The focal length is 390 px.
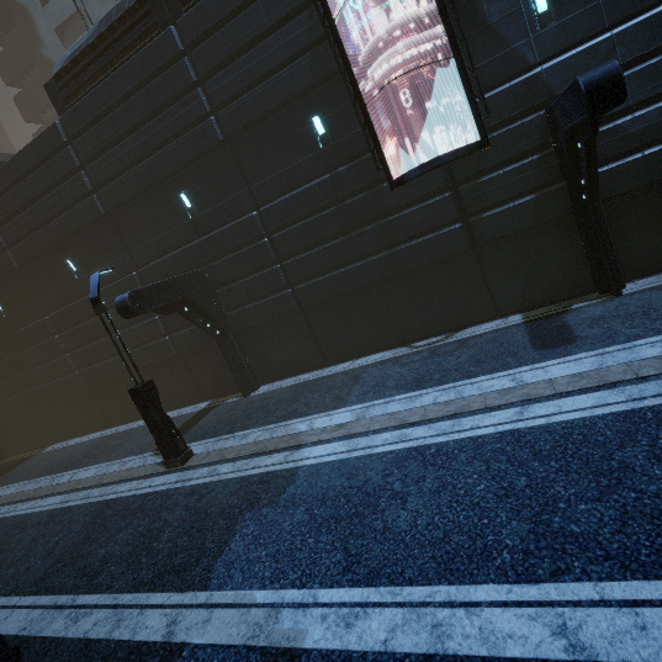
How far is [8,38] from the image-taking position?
30.9m

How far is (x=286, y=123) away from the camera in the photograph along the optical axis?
1185 centimetres

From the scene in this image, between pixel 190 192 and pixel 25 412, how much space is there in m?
16.3

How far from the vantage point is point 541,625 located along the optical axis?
372 cm

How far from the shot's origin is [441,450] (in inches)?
269

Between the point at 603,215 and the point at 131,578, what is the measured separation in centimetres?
1277

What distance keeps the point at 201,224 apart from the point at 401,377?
893 centimetres

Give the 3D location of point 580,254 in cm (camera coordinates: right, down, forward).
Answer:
(678, -209, 1043)

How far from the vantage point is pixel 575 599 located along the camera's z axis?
3.80 metres

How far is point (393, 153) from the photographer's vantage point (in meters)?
10.9

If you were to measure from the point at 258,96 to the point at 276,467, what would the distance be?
1048 cm

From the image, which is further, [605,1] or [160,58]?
[160,58]

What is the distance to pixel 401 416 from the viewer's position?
8.54 metres

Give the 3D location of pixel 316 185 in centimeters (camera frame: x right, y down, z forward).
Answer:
(-44, -450, 1198)

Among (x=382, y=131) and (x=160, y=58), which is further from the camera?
(x=160, y=58)

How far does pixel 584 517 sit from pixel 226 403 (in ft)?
41.6

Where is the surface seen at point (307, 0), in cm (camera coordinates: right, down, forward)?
(-62, -899, 1036)

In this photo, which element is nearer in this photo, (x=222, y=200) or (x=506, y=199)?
(x=506, y=199)

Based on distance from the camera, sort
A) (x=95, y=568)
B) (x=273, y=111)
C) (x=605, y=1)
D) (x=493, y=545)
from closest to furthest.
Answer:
(x=493, y=545) → (x=95, y=568) → (x=605, y=1) → (x=273, y=111)

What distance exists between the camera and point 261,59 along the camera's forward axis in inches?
443

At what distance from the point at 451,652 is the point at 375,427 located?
190 inches

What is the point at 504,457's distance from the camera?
19.7 ft

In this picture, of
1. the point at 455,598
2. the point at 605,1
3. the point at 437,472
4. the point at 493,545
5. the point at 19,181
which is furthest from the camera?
the point at 19,181
